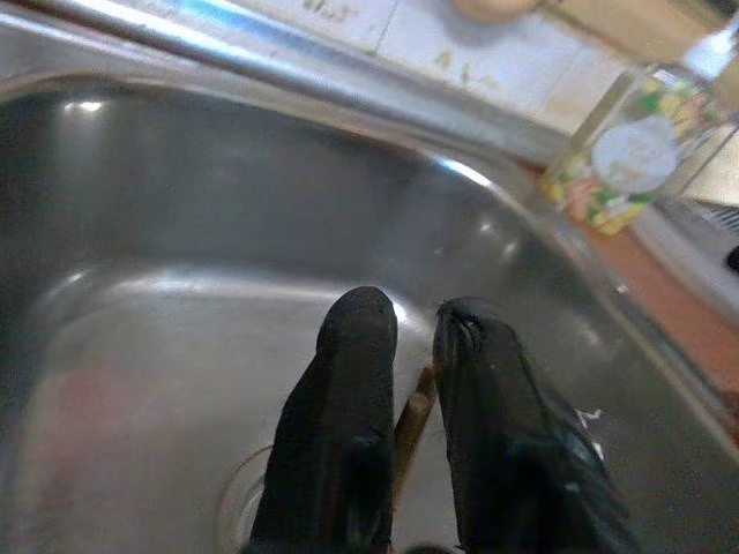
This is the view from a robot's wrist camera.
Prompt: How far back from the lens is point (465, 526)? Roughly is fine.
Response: 7 cm.

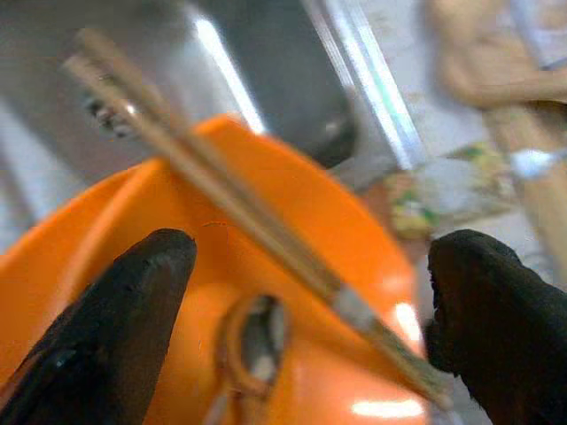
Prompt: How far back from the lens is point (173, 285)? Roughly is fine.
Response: 9 cm.

